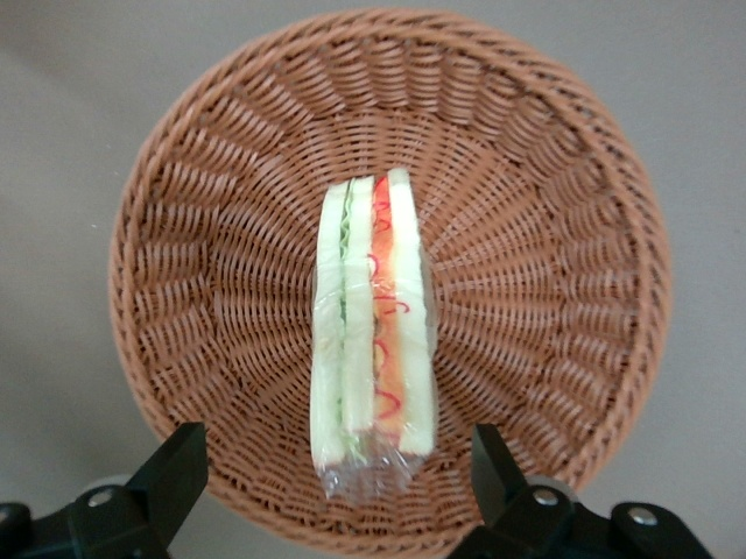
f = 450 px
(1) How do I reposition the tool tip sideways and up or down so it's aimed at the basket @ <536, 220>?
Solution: Right: 10.5 cm, then up: 7.3 cm
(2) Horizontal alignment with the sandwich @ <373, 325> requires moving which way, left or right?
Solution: Right
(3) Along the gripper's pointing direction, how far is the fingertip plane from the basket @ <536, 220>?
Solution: 11.0 cm
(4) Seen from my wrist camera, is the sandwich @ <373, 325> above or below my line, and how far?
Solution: Up: 3.1 cm
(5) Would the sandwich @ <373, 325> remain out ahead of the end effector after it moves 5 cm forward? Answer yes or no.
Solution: No
